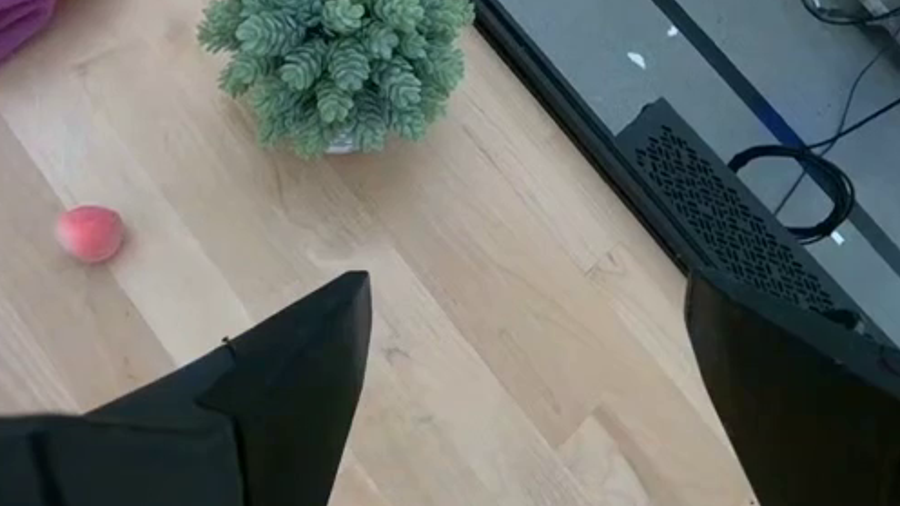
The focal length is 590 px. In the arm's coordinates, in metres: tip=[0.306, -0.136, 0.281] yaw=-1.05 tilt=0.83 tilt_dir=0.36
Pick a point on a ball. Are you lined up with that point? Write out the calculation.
Ball: at (91, 229)
Where the gripper would land if it went straight down: (405, 428)
Offset right in the picture ≈ -0.185 m
Offset up in the picture ≈ 0.095 m
Picture right, in the arm's axes = (cos(yaw), sin(yaw)) = (cos(-1.05), sin(-1.05)) = (0.498, -0.867)
Picture up, in the arm's axes = (-sin(yaw), cos(yaw)) = (0.867, 0.498)
Move = offset right × picture right + offset up × picture up = -0.185 × (0.498, -0.867) + 0.095 × (0.867, 0.498) = (-0.010, 0.208) m
New position = tip + move = (0.306, -0.136) + (-0.010, 0.208) = (0.296, 0.072) m
Distance to move = √((-0.010)² + 0.208²) = 0.208 m
Lined up (within 0.02 m)? 0.208 ≥ 0.02, so no
